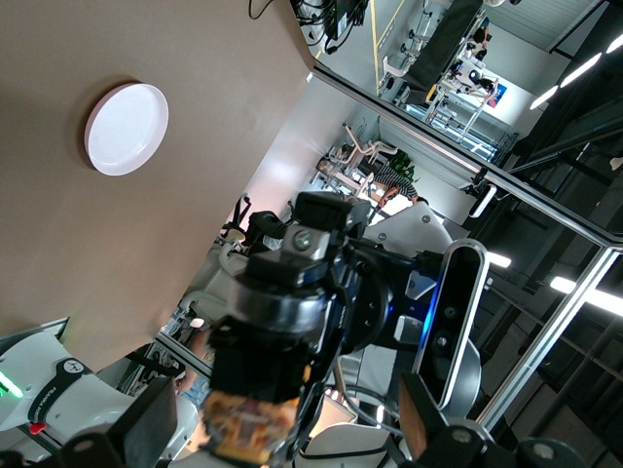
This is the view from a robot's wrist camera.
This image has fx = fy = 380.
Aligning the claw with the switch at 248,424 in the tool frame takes 2.7cm to the left and 4.6cm down.
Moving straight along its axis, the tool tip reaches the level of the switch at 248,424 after 4.2cm.
